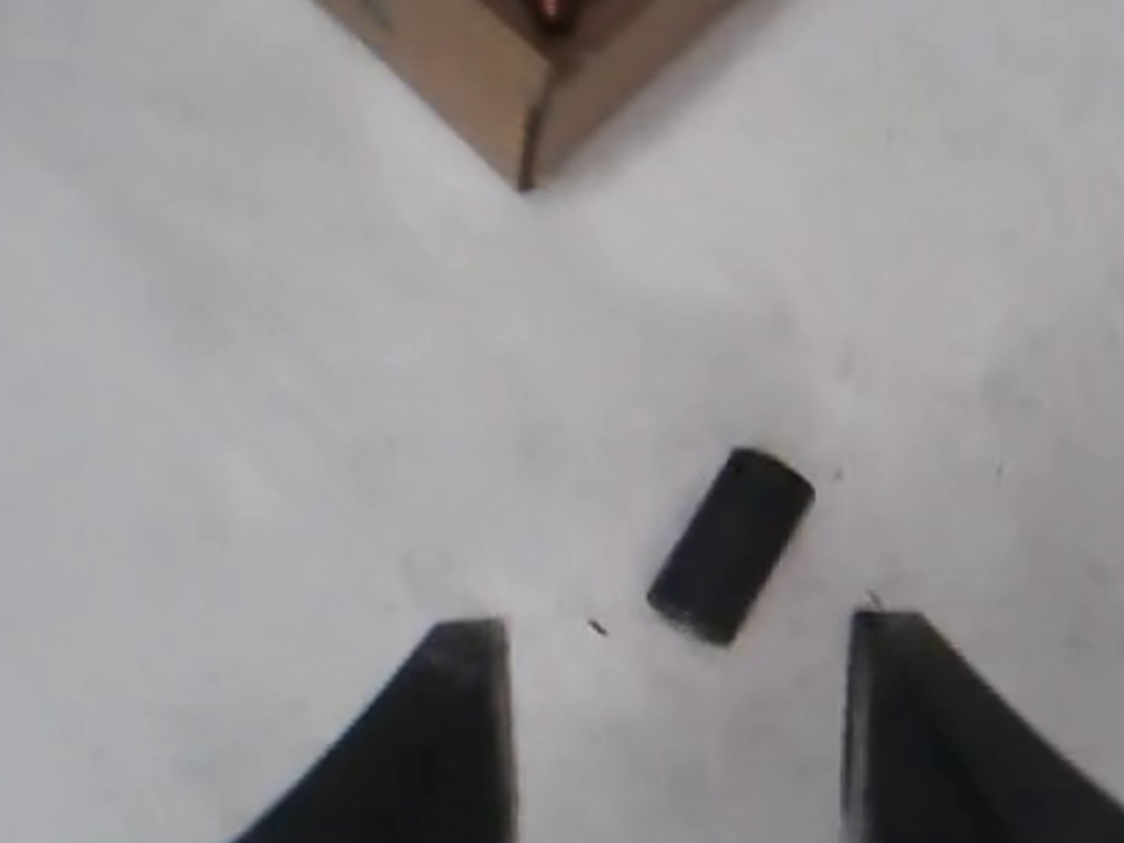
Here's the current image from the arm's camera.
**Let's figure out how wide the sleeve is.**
1.6 cm

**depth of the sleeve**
23.3 cm

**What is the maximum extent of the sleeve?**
3.3 cm

